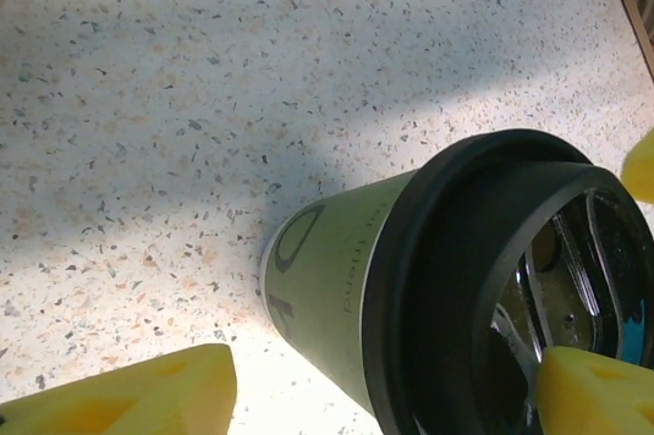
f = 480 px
wrist frame vert delta from the gripper axis to the black lid at (454, 246)	0.9 inches up.
wrist-cam TCP alignment to the takeout coffee at (341, 281)	0.4 inches left, then 0.2 inches up.
lateral correction for the black lid at (454, 246)	Right.
fingertip plane to the takeout coffee at (341, 281)	0.8 inches.
